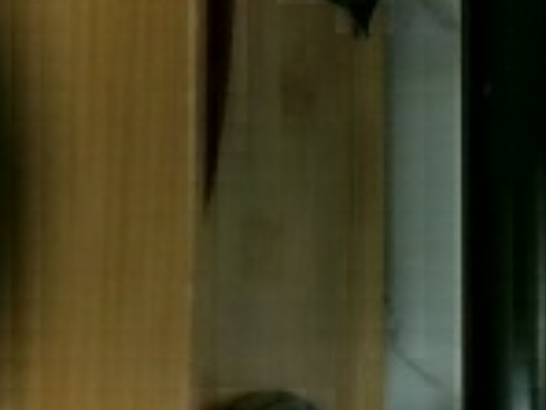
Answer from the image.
- Quick sanity check: the surface at <219, 108> more than 110mm out from the camera? Reply YES or NO.
- YES
- Estimate the distance from the camera to the surface at <256, 282>. Use mm.
- roughly 216mm
- Q: distance between the surface at <123, 35> and the surface at <53, 227>? Use mm.
- roughly 32mm
- depth from camera for the surface at <53, 227>
Use mm.
- roughly 185mm
- the depth at the surface at <123, 35>? Use mm.
- roughly 185mm
- Taking 77mm as the threshold, is the surface at <193, 315> beyond it from the camera? Reply YES or NO.
- YES
